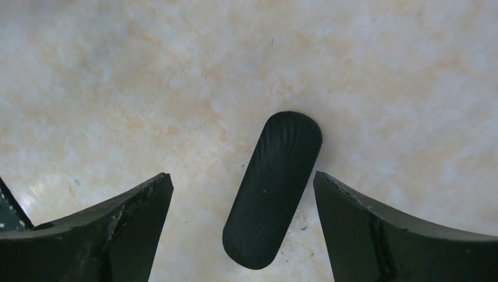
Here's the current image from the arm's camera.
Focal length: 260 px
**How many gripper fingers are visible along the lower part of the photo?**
There are two gripper fingers visible.

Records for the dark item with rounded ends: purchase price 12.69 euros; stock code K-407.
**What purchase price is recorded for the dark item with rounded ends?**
12.69 euros

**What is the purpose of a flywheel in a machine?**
A flywheel stores rotational energy and helps to keep the machine's speed steady.

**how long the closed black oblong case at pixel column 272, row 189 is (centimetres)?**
about 16.2 cm

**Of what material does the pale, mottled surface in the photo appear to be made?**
Polished stone or tile

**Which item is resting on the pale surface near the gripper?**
A black oblong object with rounded ends is resting on the pale surface.

